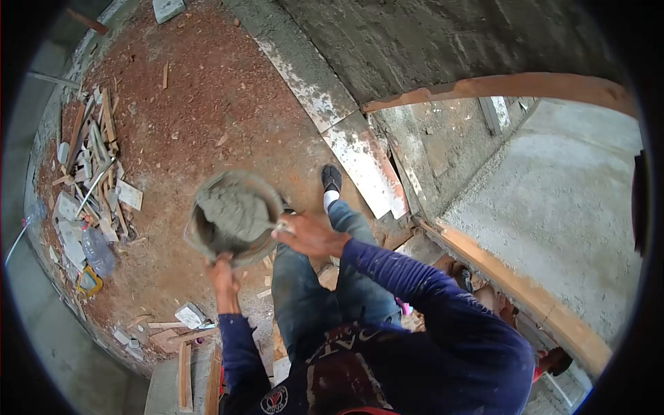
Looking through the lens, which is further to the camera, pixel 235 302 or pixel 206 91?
pixel 206 91

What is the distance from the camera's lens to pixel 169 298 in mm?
1292

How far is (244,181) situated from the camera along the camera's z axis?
1.885 feet

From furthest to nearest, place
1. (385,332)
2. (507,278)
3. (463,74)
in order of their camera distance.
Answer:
(507,278) > (463,74) > (385,332)

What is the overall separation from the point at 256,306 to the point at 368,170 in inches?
49.29

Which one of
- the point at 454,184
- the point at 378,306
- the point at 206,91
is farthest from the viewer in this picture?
the point at 454,184

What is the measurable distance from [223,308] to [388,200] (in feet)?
3.804

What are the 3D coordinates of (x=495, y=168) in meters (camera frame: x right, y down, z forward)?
(1.358, -0.275, 1.259)

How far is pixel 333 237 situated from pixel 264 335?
1.619m

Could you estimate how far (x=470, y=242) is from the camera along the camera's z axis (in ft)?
3.099

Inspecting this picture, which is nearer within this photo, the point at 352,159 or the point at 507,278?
the point at 507,278

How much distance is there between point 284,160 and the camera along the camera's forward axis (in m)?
1.137

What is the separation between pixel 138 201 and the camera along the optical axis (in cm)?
99.7

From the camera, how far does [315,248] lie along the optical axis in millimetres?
413

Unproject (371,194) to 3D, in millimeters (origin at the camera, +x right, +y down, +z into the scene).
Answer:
(291, -56, 1291)

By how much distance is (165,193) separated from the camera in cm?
104.8

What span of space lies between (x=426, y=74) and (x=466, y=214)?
1.050 meters

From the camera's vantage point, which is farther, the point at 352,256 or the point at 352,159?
the point at 352,159

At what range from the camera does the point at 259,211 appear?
1.516 ft

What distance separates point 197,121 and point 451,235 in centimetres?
155.9

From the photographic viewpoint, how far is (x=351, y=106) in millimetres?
1026

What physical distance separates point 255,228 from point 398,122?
1.081 m

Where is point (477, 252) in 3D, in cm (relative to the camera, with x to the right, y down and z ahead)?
(77.5, 25.0, 84.7)
